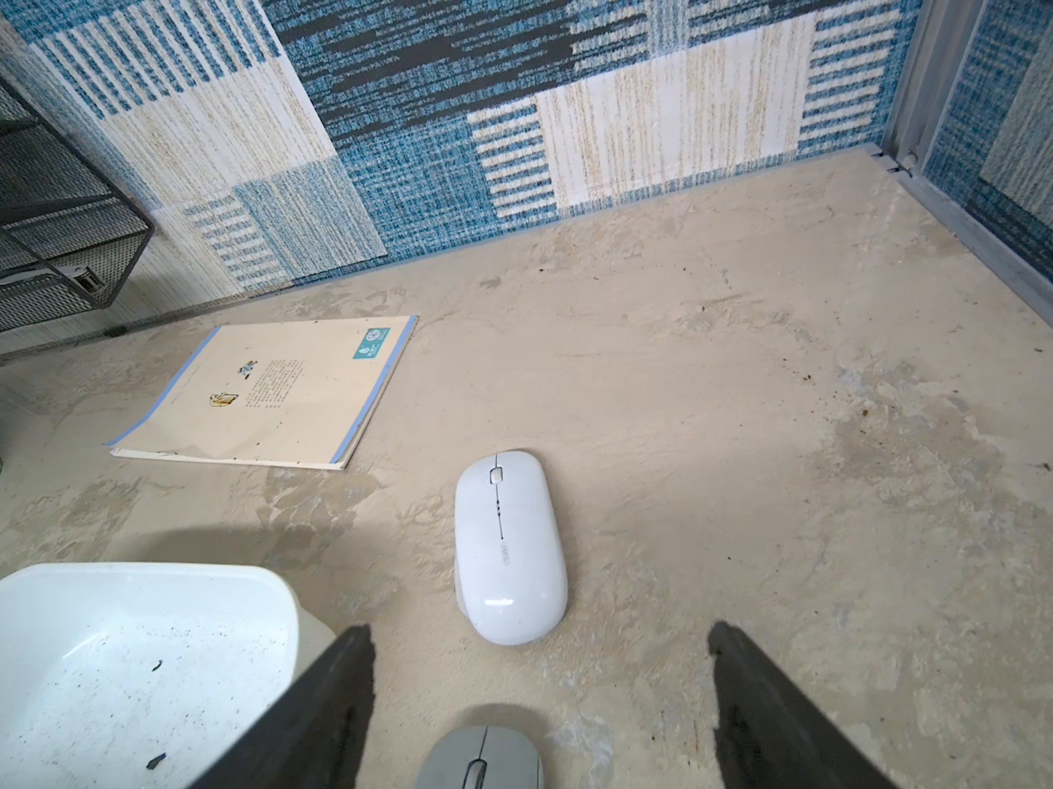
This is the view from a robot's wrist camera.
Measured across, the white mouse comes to 6 cm.
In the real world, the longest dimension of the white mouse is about 11 cm.
